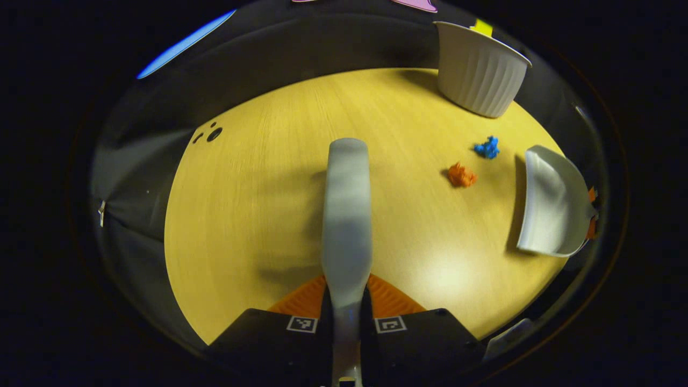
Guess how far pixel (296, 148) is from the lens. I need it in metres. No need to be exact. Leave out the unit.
0.24
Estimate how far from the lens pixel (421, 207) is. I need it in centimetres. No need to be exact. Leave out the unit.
18
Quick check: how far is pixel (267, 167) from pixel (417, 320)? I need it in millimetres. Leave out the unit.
254
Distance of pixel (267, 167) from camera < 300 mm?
Yep.
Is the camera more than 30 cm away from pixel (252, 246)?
Nope.
